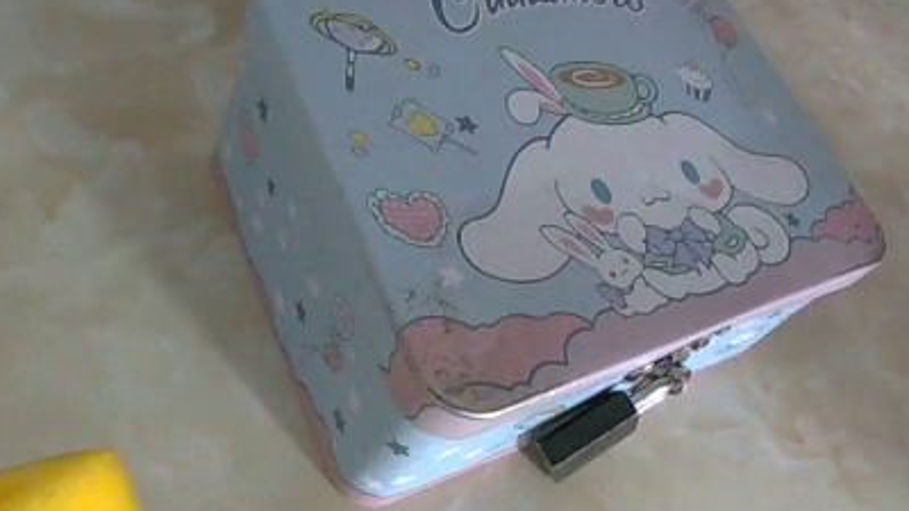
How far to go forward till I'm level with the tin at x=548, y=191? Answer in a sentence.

In the gripper's forward direction, the gap from the tips to the tin at x=548, y=191 measures 13.8 centimetres.

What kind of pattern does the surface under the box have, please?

A mottled, marble-like beige pattern.

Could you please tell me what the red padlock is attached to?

The padlock is actually black; it's on the box's front clasp.

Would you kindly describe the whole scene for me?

A pastel blue and pink box decorated with a white, long-eared cartoon character sits on a beige surface. A padlock hangs from the clasp at its front. Part of a yellow object shows at the lower left edge of the photo.

